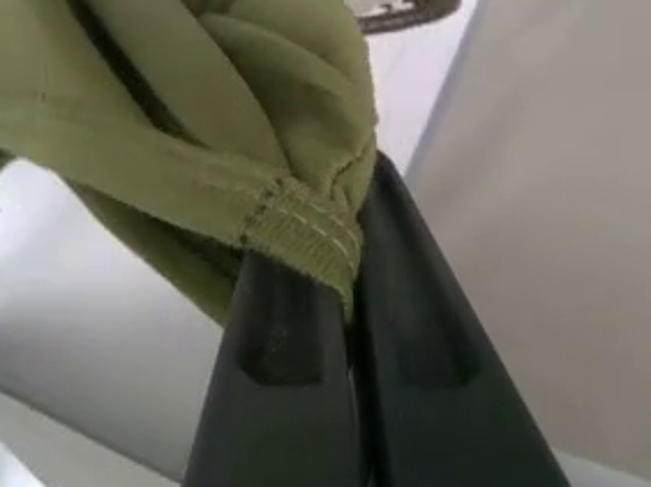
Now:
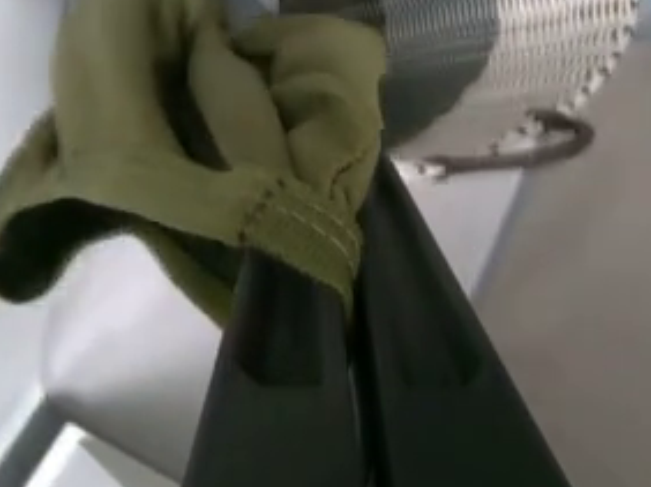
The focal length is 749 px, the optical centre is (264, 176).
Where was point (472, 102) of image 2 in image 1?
out of view
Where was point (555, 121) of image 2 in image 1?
out of view
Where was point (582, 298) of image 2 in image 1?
[487, 231]
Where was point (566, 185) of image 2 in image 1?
[474, 120]
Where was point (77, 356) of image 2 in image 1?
out of view
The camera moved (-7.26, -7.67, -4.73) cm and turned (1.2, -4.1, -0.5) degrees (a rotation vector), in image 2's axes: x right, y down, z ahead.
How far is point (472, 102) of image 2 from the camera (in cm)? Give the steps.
Same point in image 1: out of view, so can't triangulate
Depth by eye ≈ 74.7 cm
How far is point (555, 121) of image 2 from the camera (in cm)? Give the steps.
Same point in image 1: out of view, so can't triangulate
Depth by eye ≈ 58.8 cm
